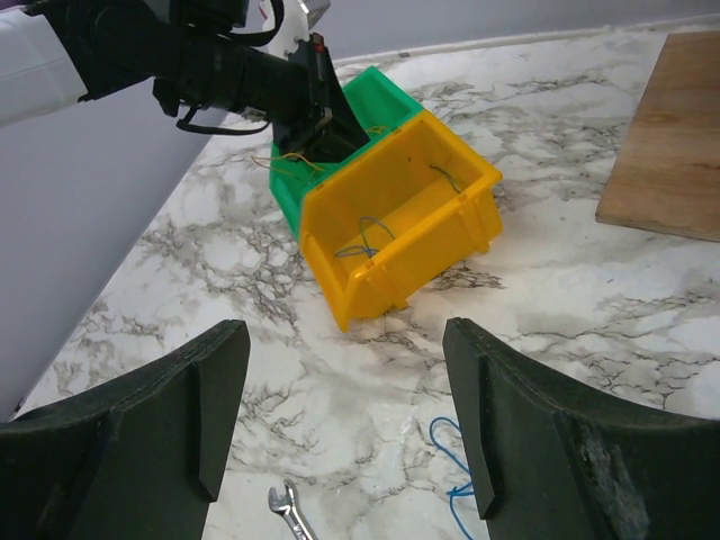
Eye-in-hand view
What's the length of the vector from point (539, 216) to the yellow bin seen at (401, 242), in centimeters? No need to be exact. 14 cm
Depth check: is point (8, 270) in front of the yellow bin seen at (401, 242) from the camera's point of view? no
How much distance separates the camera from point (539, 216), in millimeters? 395 mm
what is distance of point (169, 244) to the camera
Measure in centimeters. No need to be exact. 63 cm
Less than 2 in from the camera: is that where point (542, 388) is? no
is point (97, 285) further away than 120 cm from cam no
